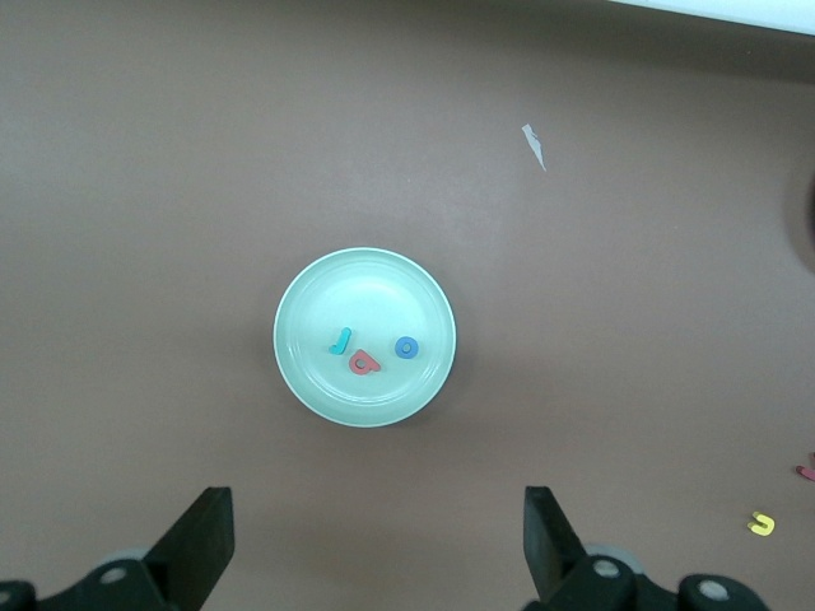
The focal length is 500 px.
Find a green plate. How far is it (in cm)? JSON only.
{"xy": [372, 293], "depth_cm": 55.7}
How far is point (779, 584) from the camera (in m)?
0.594
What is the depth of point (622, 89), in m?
0.540
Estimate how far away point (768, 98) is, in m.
0.541
